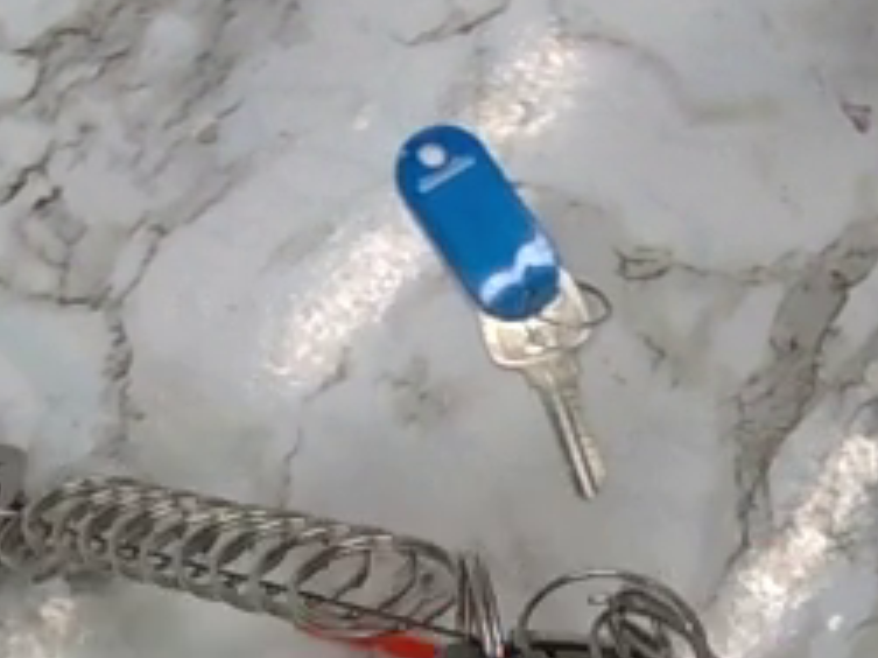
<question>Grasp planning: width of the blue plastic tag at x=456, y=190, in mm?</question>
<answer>22 millimeters.</answer>
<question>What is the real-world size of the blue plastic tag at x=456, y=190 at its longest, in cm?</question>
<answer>4.9 centimeters.</answer>
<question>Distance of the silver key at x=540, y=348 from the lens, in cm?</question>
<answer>31.2 centimeters.</answer>
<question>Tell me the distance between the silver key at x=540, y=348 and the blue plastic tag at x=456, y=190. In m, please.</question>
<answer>0.040 meters.</answer>
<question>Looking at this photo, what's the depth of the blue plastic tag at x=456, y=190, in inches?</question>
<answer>12.2 inches.</answer>
